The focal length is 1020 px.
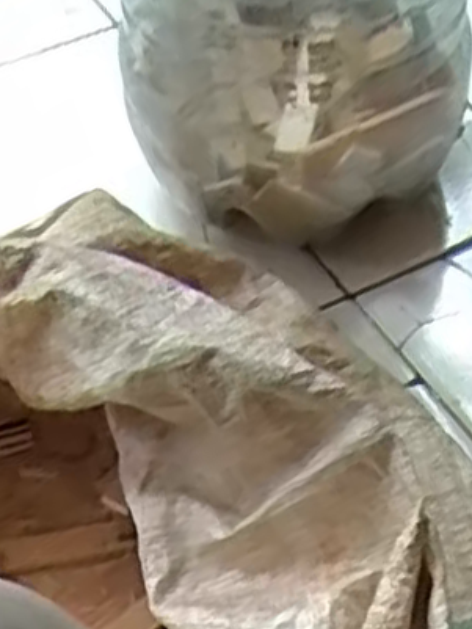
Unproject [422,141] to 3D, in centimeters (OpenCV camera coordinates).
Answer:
(12.5, -11.5, 68.2)

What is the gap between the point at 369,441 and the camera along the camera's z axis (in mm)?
435

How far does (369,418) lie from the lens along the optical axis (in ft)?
1.427

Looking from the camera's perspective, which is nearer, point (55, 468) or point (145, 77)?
point (55, 468)

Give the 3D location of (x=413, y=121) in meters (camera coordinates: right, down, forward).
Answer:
(0.118, -0.128, 0.679)

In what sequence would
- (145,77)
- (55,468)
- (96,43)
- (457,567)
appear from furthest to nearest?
(96,43)
(145,77)
(55,468)
(457,567)

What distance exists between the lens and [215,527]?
461 millimetres

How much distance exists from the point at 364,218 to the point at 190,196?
12.3 centimetres

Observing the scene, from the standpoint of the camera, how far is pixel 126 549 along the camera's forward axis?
1.879 ft

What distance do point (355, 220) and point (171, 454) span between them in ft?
0.869

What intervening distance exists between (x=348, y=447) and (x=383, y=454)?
0.015m

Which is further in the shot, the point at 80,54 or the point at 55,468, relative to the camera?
the point at 80,54

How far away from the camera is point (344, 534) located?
446mm

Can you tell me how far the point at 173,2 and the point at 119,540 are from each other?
13.54 inches

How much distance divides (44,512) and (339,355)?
19.2 cm

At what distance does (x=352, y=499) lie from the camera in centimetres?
44.1

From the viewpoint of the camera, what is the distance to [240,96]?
0.692 meters

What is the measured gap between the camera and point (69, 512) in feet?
1.917

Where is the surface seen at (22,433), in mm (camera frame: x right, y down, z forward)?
(-127, 72, 619)

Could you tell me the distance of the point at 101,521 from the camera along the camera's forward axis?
1.908 ft

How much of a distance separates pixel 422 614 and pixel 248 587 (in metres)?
0.089

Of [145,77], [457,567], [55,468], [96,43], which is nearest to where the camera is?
[457,567]

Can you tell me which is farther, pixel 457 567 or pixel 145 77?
pixel 145 77
